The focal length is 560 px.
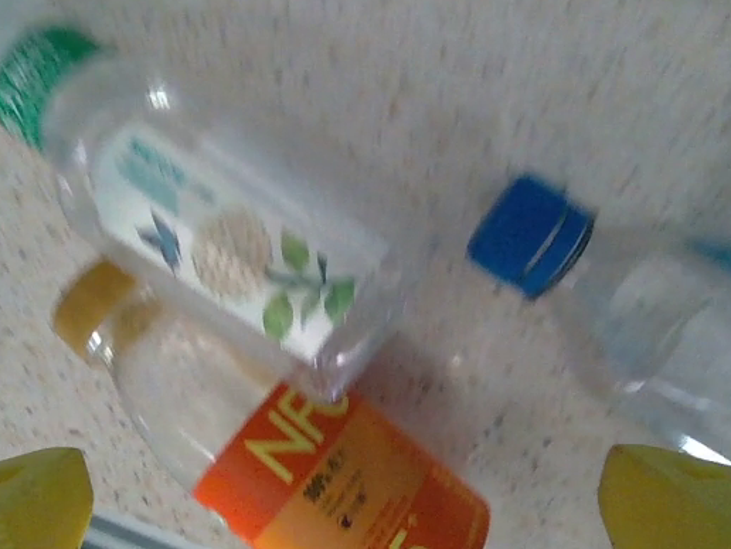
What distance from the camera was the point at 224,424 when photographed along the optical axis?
0.162 m

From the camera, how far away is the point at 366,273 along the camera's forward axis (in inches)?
5.49

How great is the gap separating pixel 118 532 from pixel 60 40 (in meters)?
0.200

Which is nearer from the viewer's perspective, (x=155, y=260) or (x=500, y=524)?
(x=155, y=260)

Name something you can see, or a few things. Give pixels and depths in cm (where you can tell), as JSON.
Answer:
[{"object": "blue-capped bottle", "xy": [588, 278], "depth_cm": 18.7}, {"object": "clear green-capped bottle", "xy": [221, 236]}, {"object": "orange-labelled bottle", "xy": [347, 497], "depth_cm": 15.5}]

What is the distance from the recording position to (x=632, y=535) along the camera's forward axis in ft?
0.287

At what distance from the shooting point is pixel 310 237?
0.453 feet

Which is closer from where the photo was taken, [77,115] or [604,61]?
[77,115]

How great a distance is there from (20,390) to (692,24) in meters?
0.281

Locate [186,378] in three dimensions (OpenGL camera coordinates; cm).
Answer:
(-5.4, -3.1, -16.5)

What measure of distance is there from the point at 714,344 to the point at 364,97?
14.0 cm

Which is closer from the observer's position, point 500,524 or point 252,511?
point 252,511

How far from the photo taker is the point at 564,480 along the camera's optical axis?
0.203 metres

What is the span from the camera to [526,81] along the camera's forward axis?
17.7 centimetres

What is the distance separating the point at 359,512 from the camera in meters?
0.154

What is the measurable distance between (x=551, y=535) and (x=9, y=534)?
191 millimetres

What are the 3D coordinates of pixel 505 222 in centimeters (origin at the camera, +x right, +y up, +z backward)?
(3.8, 1.4, -15.4)

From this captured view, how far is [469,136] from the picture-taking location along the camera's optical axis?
0.183 meters
